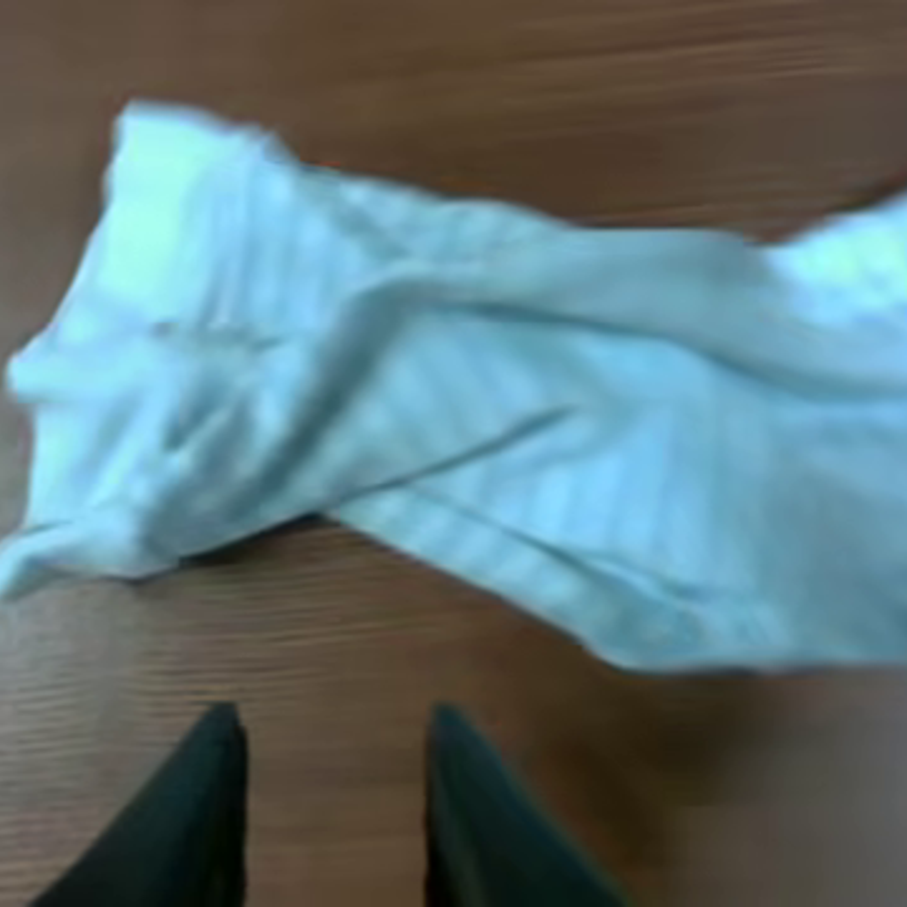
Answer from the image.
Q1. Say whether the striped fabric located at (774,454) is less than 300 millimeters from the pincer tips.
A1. Yes

